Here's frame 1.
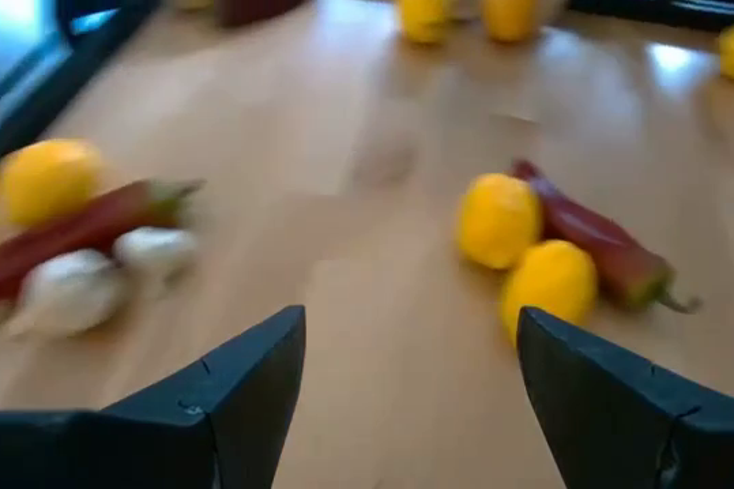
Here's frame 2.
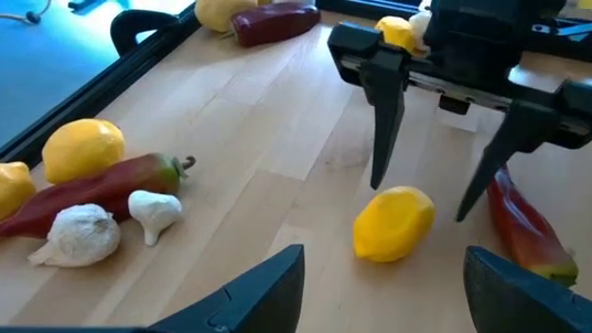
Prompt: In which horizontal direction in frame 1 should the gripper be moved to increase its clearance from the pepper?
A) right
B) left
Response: B

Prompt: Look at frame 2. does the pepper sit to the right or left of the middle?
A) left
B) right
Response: B

